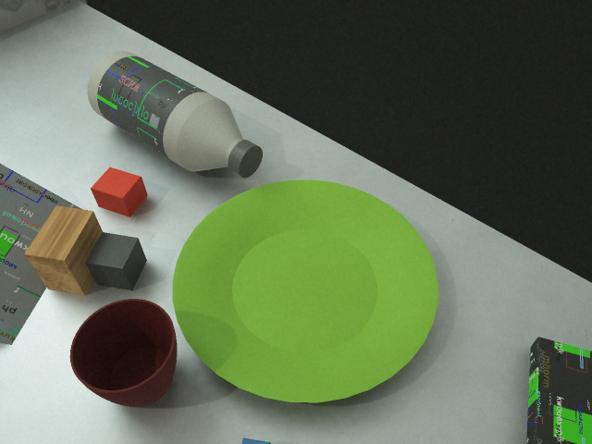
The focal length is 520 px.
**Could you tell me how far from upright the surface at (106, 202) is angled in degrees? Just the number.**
0

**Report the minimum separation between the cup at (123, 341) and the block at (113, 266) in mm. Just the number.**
44

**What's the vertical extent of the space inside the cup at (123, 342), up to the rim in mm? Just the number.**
47

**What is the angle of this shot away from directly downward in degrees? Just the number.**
40

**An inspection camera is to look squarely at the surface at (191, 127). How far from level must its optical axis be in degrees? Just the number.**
43

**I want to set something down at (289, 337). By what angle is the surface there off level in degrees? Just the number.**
0

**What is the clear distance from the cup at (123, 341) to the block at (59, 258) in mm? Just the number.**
56

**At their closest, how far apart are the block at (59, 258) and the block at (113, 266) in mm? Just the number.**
5

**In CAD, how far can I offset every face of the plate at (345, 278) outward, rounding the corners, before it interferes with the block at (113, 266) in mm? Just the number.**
33

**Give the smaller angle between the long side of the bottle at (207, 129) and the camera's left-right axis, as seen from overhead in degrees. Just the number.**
39

